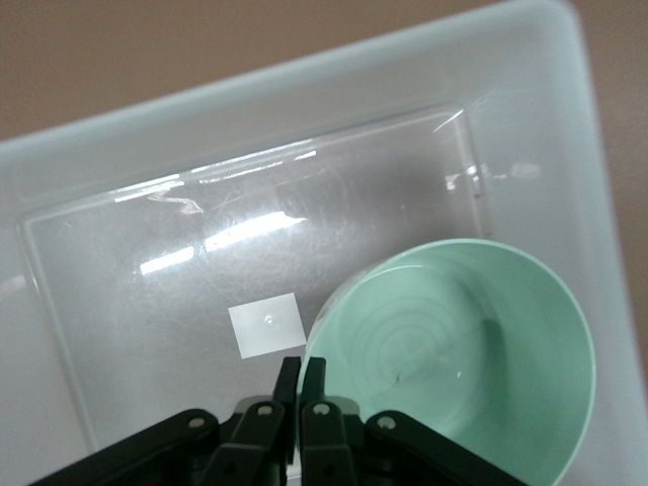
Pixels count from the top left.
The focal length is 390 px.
bowl position in the image:
466,350
the surface at 303,276 distance from the surface at 465,236:
107 millimeters
true distance the surface at 34,208 to the surface at 71,469:
222 millimeters
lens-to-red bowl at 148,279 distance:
not in the image
